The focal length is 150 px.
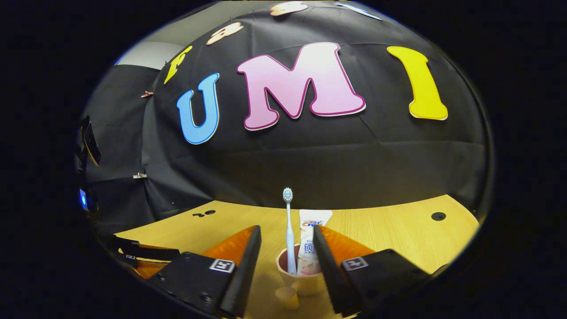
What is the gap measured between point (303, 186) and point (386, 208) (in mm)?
286

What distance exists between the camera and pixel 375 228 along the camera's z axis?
0.257 metres

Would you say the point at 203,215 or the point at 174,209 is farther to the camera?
the point at 174,209

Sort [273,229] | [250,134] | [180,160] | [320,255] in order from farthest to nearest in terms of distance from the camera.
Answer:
[180,160]
[250,134]
[273,229]
[320,255]

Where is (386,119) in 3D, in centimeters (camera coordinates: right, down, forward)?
(27.9, -13.4, 29.8)

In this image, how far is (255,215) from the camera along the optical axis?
0.490 metres

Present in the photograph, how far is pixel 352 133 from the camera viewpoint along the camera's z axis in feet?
1.133

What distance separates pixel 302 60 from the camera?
316mm

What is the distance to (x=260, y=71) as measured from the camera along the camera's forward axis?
0.364m

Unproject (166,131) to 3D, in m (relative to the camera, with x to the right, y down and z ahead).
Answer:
(-0.691, -0.211, 0.609)

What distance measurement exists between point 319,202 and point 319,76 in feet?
1.457

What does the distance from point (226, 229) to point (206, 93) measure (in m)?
0.579

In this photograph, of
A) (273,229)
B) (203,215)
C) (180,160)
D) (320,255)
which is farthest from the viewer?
(180,160)

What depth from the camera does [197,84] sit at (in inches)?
17.72

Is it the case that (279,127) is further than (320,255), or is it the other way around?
(279,127)

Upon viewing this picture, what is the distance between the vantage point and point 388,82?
25.6 centimetres

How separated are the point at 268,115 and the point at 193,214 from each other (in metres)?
0.582

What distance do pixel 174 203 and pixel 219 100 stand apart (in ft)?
2.491

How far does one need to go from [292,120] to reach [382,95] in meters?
0.277

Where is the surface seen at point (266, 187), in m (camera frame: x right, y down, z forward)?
(-0.063, 0.099, 0.514)

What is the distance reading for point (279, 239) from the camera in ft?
1.034

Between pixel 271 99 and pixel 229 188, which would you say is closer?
pixel 271 99

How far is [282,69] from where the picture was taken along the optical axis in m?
0.344
